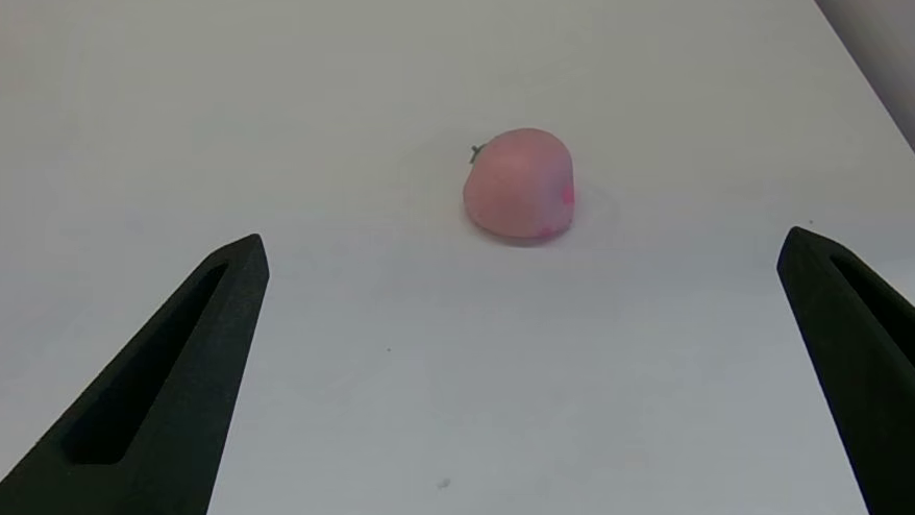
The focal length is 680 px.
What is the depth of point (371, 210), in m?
0.383
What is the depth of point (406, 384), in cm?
30.4
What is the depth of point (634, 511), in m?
0.262
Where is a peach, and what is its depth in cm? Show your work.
Position in the image: (520, 184)
Edges: (518, 128), (518, 243)
Span in the image = 243 - 128 = 115 px
Real span ≈ 6.0 cm
Depth = focal length · real span / span in the image = 680 · 6.0 / 115 = 35.5 cm
